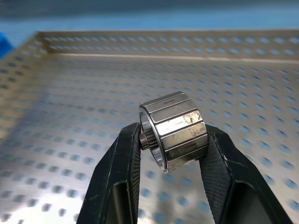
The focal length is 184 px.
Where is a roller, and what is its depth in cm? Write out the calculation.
Position in the image: (174, 128)
Endpoints: (157, 98), (185, 164)
Size in the image = √((185 - 157)² + (164 - 98)²) = 72 px
Real size ≈ 3.4 cm
Depth = focal length · real size / size in the image = 184 · 3.4 / 72 = 8.7 cm
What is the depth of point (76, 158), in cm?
16.9
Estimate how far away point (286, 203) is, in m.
0.123
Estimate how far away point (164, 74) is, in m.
0.229
